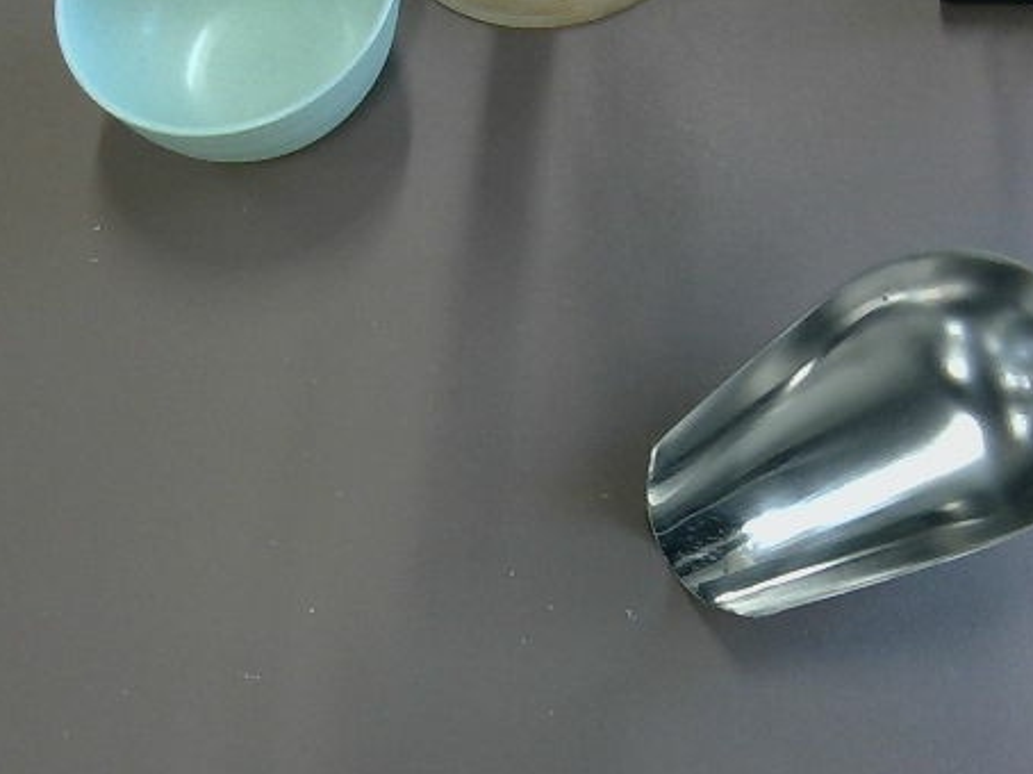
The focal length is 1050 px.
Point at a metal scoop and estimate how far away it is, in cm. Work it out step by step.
Location: (895, 438)
Edge pixels: (883, 267), (974, 551)
Size in the image = √((974 - 883)² + (551 - 267)²) = 298 px
Actual size ≈ 9.8 cm
Depth = focal length · actual size / size in the image = 1050 · 9.8 / 298 = 34.5 cm
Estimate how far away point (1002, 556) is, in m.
0.358
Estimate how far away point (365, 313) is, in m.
0.414
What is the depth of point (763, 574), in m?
0.354
